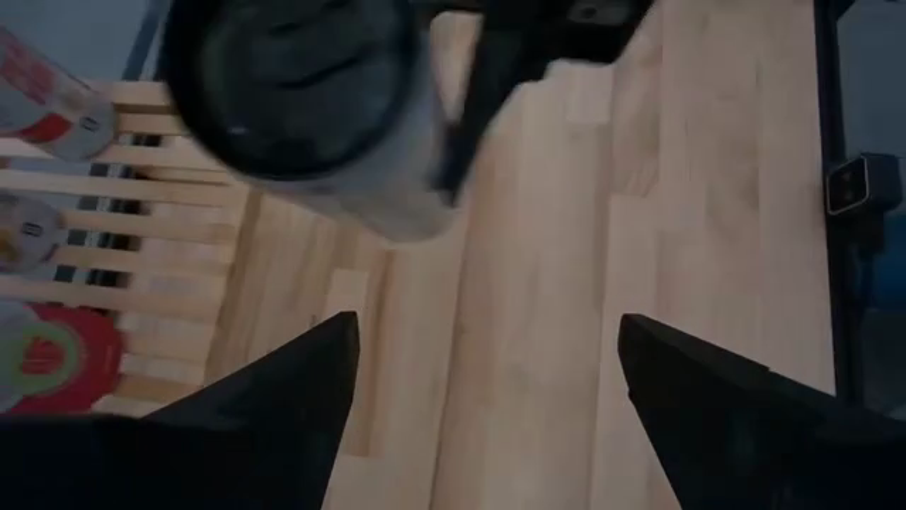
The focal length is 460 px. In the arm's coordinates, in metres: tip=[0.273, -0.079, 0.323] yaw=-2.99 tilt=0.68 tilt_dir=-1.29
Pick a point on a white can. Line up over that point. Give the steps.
White can: at (58, 114)
Where the gripper would land: (505, 395)
Offset right in the image ≈ -0.294 m
Offset up in the image ≈ 0.175 m
Image right, in the arm's axes = (cos(yaw), sin(yaw)) = (cos(-2.99), sin(-2.99)) = (-0.989, -0.151)
Image up, in the arm's axes = (-sin(yaw), cos(yaw)) = (0.151, -0.989)
Move = offset right × image right + offset up × image up = -0.294 × (-0.989, -0.151) + 0.175 × (0.151, -0.989) = (0.317, -0.129) m
Target = tip + move = (0.273, -0.079) + (0.317, -0.129) = (0.590, -0.208) m
Distance to move = √(0.317² + (-0.129)²) = 0.342 m
Lined up already (within 0.02 m)? 0.342 ≥ 0.02, so no
